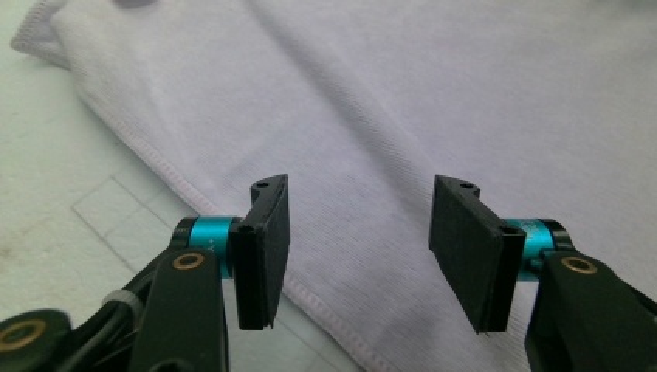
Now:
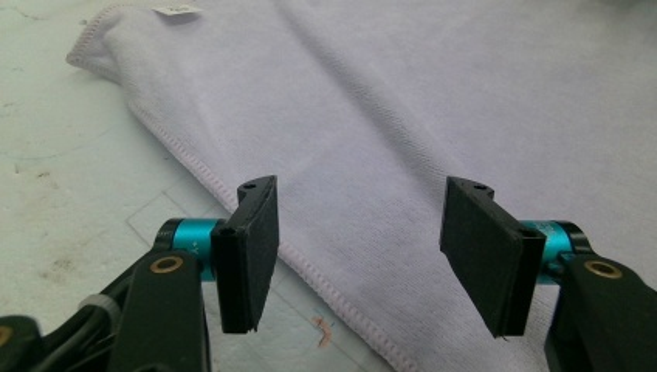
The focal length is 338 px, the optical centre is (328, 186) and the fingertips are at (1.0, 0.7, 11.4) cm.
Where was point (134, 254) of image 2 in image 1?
[77, 240]
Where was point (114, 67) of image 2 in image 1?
[62, 52]
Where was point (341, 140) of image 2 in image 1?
[296, 119]
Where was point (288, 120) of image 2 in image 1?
[243, 100]
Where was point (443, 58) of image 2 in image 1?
[404, 35]
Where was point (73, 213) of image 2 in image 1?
[15, 201]
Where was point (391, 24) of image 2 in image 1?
[353, 2]
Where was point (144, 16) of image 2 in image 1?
out of view
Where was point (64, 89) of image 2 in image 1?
[10, 76]
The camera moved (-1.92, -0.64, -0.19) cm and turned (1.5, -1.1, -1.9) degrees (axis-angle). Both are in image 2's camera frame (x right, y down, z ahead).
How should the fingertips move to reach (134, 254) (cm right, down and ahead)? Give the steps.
In image 1: (77, 240)
Lens distortion: small
Without the rotation = (77, 240) rotated by (-1.5, 1.1, 1.9) degrees = (84, 240)
Disparity in x = 84 - 134 = -50 px
Pixels from centre = 84 - 328 = -244 px
Depth = (focal length · move right - pixels from centre · move ahead) / disparity = (338 · (-1.92) - (-244) · (-0.19)) / (-50) = (-648.96 - 46.36) / (-50) = -695.32 / (-50) = 13.9 cm
Right of the camera ≈ -8.1 cm
Down from the camera ≈ 2.9 cm
From the fingertips = (right, down, depth) - fingertips = (-8.1, 2.9, 13.9) - (1.0, 0.7, 11.4) = (-9.1, 2.2, 2.5) cm
Is that point where the fingertips would close? no
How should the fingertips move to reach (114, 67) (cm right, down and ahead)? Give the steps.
In image 1: (62, 52)
Lens distortion: small
Without the rotation = (62, 52) rotated by (-1.5, 1.1, 1.9) degrees = (79, 56)
Disparity in x = 79 - 114 = -35 px
Pixels from centre = 79 - 328 = -249 px
Depth = (focal length · move right - pixels from centre · move ahead) / disparity = (338 · (-1.92) - (-249) · (-0.19)) / (-35) = (-648.96 - 47.31) / (-35) = -696.27 / (-35) = 19.9 cm
Right of the camera ≈ -12.8 cm
Down from the camera ≈ -7.1 cm
From the fingertips = (right, down, depth) - fingertips = (-12.8, -7.1, 19.9) - (1.0, 0.7, 11.4) = (-13.8, -7.8, 8.5) cm
Is that point where the fingertips would close? no
